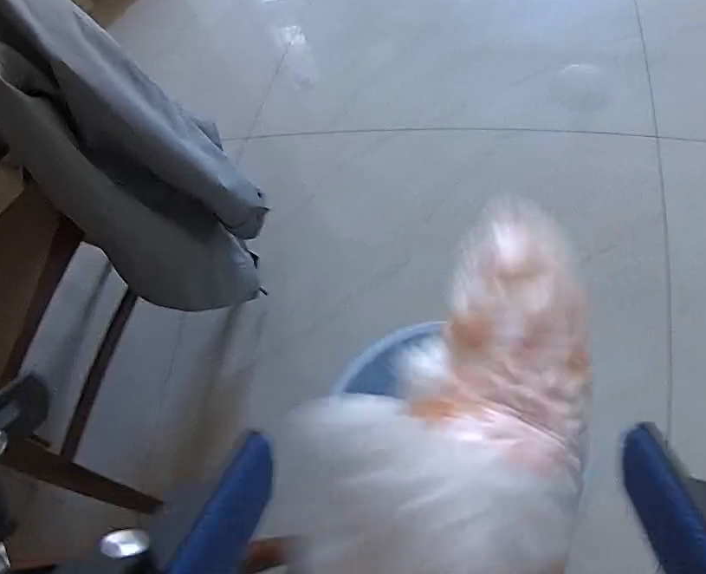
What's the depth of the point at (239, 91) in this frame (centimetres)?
114.1 cm
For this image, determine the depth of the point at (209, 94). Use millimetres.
1174 mm
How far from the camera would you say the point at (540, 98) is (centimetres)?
88.2 cm
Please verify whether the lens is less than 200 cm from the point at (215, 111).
Yes
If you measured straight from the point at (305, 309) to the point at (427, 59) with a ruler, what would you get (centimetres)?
56.6 cm
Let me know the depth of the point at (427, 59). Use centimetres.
100.8 cm
